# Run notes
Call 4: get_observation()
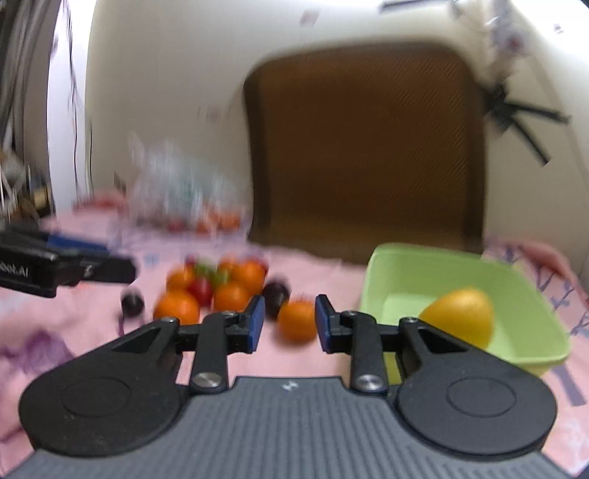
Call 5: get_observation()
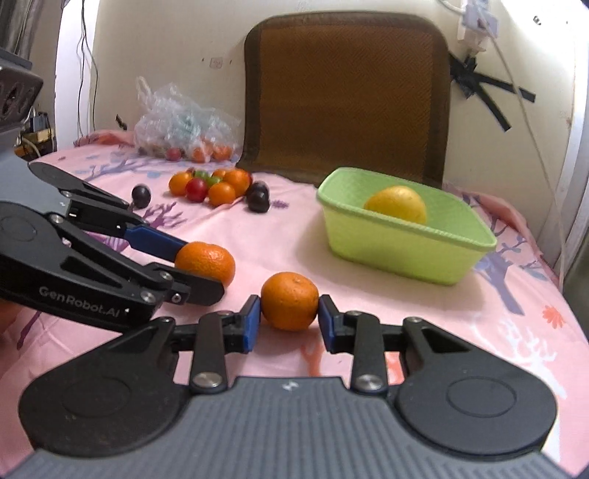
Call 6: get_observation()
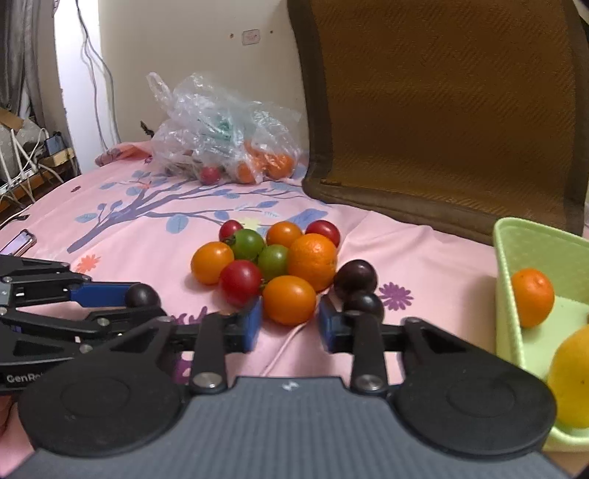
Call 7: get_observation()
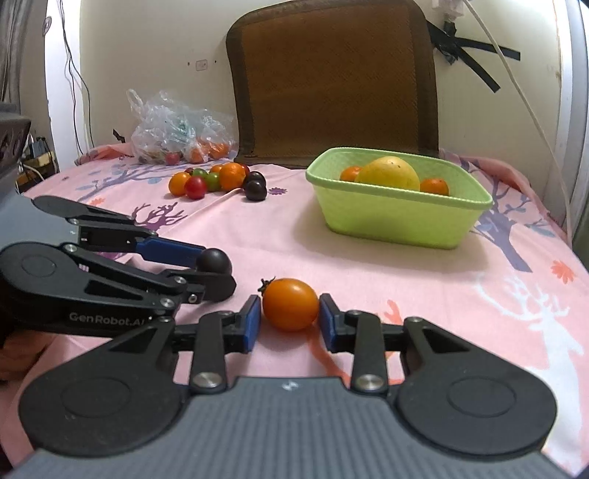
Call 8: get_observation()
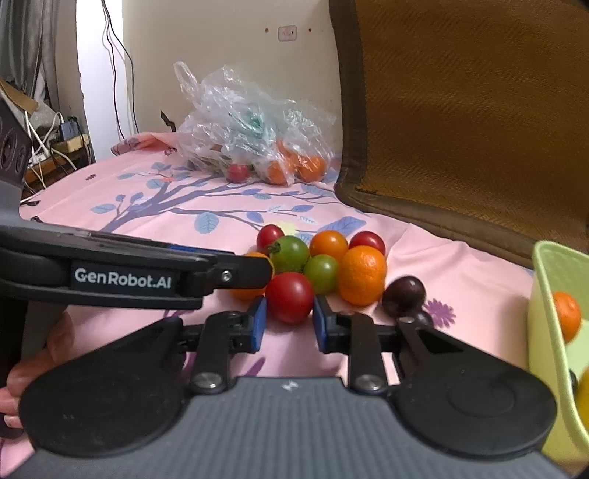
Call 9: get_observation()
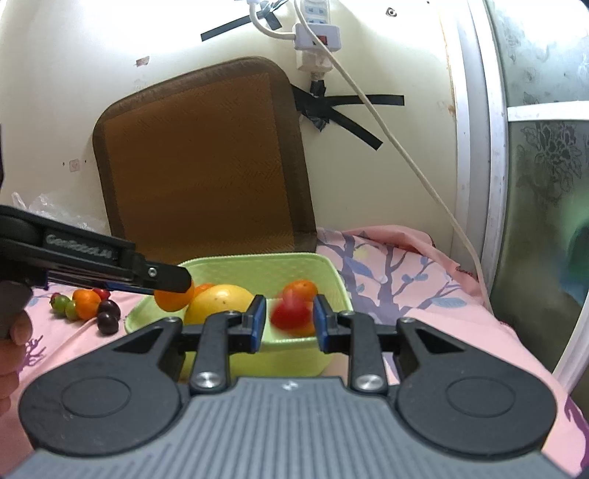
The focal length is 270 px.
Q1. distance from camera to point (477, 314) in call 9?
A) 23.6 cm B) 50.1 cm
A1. A

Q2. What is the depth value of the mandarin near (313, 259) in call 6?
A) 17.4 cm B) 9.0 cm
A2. A

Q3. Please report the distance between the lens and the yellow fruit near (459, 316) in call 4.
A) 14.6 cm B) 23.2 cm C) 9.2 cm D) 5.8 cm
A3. A

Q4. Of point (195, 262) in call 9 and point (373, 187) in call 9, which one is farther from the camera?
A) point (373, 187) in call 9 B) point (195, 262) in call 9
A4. A

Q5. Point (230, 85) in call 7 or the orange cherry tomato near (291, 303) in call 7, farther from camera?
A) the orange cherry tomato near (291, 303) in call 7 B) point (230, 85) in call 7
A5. B

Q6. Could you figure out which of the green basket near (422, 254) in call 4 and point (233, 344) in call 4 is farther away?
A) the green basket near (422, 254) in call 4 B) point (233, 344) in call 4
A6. A

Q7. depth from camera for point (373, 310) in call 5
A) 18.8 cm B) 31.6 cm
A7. A

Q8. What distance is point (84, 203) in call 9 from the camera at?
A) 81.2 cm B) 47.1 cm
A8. B

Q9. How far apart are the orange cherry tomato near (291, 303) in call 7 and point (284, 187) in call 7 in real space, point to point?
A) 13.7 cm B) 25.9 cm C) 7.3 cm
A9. B

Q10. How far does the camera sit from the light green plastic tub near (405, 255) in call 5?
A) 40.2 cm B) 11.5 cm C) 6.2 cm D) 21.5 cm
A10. D

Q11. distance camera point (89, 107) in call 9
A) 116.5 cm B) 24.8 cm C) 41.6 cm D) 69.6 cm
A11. C

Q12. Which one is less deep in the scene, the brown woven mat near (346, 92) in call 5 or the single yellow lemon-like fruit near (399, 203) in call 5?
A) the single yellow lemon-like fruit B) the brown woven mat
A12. A

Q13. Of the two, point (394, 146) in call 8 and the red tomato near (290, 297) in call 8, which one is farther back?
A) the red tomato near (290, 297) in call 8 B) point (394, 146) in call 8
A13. B

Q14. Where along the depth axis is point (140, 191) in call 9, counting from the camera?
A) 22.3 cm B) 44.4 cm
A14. B

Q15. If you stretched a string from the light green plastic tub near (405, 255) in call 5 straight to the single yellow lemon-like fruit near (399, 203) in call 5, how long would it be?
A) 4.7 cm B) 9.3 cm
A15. A

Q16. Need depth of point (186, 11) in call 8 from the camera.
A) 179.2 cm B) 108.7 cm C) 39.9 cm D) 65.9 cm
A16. C

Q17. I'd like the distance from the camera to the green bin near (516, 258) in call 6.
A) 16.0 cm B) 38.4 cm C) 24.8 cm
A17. A

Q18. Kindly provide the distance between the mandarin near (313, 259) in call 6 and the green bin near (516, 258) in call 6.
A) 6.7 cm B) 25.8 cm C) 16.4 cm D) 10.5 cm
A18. C

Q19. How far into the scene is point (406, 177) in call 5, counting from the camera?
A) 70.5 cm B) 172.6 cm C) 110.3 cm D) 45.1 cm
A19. D

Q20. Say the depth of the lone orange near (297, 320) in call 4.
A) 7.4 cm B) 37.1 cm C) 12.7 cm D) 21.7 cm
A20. D

